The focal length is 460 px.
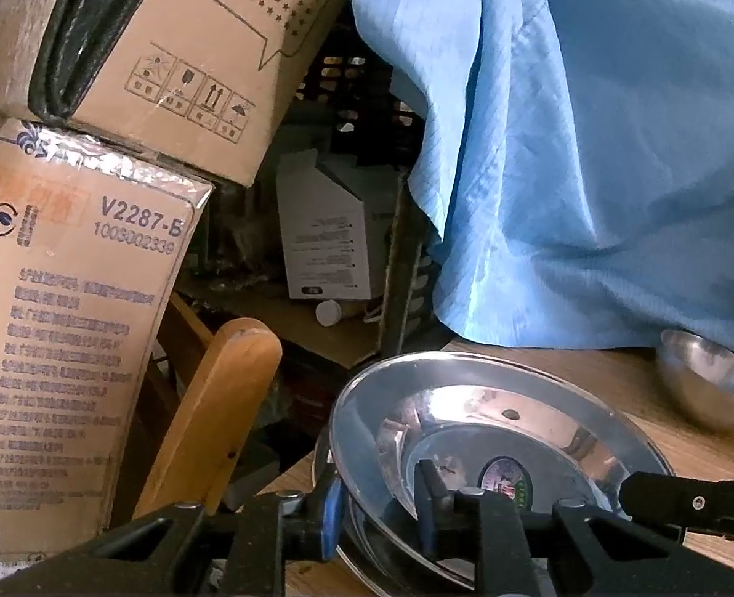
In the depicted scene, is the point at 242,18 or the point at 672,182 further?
the point at 672,182

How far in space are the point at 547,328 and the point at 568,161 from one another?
153 millimetres

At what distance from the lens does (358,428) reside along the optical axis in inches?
6.77

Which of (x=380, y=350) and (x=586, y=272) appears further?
(x=586, y=272)

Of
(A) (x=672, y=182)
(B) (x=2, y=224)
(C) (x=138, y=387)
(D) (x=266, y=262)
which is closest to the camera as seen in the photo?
(B) (x=2, y=224)

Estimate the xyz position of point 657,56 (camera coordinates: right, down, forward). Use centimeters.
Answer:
(23.9, -21.6, 29.3)

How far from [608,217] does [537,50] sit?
0.174m

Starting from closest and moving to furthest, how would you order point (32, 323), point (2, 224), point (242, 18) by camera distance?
1. point (2, 224)
2. point (32, 323)
3. point (242, 18)

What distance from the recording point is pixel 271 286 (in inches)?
20.31

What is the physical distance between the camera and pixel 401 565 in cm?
11.7

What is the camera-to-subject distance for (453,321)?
341 millimetres

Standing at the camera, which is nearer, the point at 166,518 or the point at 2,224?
the point at 166,518

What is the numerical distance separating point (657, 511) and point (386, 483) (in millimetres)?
110

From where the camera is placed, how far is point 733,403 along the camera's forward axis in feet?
0.841

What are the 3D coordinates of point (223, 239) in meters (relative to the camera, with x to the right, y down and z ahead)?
(-0.180, -0.077, 0.559)

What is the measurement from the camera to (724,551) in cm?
17.6

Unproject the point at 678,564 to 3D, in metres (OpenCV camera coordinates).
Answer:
(0.054, 0.044, 0.056)

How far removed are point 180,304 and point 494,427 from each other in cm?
29.0

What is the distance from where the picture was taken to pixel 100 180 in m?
0.200

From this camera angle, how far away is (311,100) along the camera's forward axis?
61.2 cm

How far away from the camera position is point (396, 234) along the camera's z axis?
33.3cm

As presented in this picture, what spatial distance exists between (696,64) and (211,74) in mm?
373

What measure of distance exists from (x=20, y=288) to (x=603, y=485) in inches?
11.93
